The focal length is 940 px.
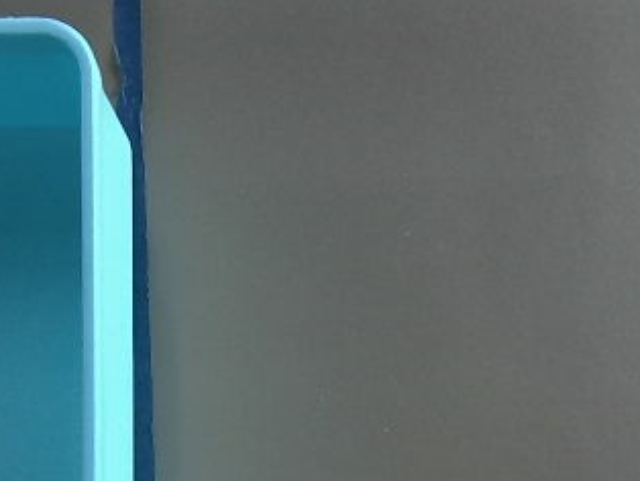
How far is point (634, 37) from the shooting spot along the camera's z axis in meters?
0.36

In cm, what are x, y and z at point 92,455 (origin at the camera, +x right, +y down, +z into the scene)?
(-6.1, 5.8, 24.8)

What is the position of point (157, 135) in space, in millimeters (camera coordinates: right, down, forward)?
(-60, -39, 353)

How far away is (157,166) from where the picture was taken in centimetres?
35.3

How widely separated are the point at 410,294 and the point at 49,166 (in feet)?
0.46

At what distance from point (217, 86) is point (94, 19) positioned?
0.167 feet

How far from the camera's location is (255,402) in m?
0.35

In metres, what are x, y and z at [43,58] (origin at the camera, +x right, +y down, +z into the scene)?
(-0.076, -0.050, 0.265)

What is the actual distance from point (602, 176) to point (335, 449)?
0.467 feet

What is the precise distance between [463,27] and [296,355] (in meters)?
0.14

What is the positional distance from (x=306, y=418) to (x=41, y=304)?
10.7cm

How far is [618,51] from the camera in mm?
358

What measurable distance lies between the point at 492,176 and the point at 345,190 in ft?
0.18

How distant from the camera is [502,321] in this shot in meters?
0.35

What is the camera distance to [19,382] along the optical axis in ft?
1.13

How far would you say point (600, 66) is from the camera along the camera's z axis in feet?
1.17

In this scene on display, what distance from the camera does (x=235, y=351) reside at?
35.0cm

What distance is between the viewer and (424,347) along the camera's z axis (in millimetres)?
352
